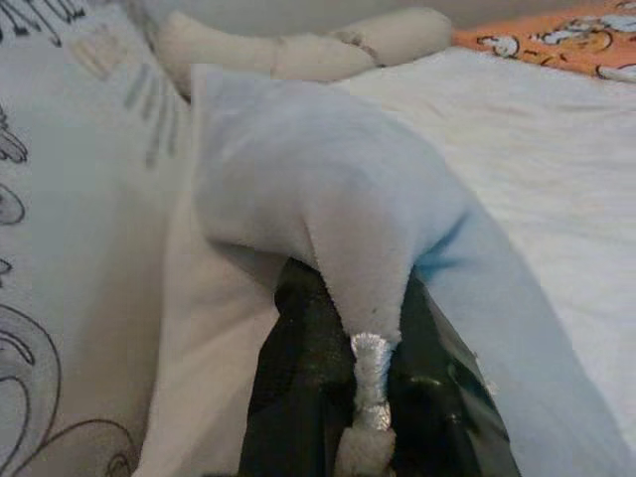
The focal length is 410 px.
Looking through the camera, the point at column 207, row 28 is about 922 millimeters away.
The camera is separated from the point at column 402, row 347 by 61 millimeters.
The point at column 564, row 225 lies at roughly 450 millimeters from the camera.
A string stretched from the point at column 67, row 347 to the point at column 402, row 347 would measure 182 millimeters.
